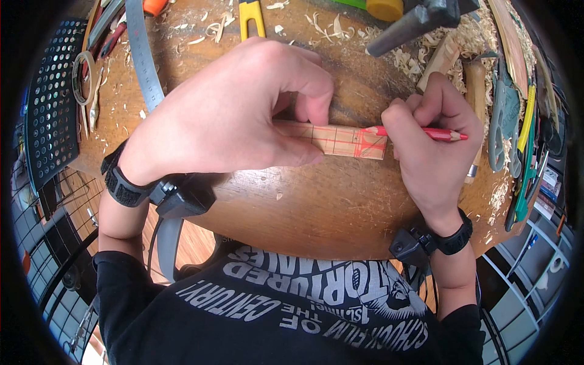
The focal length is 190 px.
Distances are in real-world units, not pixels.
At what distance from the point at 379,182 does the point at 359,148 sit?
0.05 metres

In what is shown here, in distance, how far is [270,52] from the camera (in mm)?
66

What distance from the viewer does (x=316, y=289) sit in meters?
0.21

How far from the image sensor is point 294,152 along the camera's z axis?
0.387ft

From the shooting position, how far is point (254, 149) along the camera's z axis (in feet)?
0.31

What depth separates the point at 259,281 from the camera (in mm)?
192

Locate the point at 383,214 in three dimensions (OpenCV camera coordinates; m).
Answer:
(0.095, 0.033, 0.184)

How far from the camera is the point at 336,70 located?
0.421 feet

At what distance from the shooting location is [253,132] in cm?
9.0

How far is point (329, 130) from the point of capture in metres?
0.14

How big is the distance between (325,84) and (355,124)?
6.2cm

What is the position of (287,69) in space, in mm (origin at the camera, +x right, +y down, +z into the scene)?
(-4, -51, 73)

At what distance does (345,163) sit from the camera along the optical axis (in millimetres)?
162

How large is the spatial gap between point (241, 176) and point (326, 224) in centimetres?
9.8

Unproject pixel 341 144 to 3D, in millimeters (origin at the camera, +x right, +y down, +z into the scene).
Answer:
(36, -31, 142)
